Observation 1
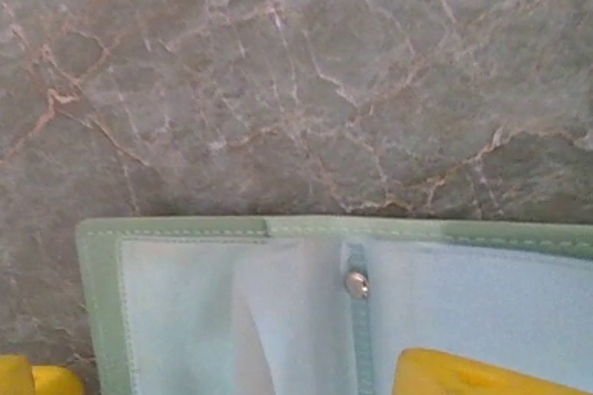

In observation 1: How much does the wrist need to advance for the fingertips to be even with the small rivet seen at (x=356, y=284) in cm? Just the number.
4.5

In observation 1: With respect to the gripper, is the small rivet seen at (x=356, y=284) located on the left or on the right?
right

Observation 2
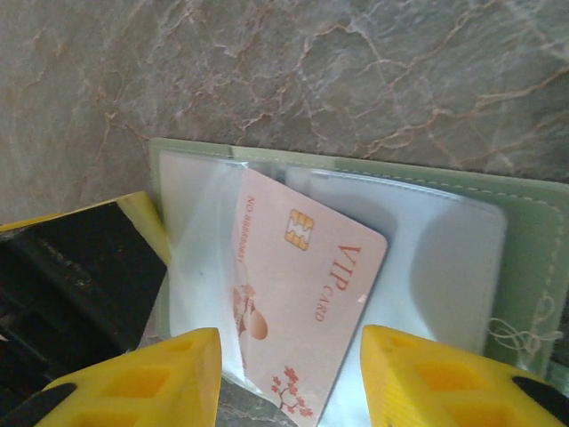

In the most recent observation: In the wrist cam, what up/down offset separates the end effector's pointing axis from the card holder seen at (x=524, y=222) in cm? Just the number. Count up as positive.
3.6

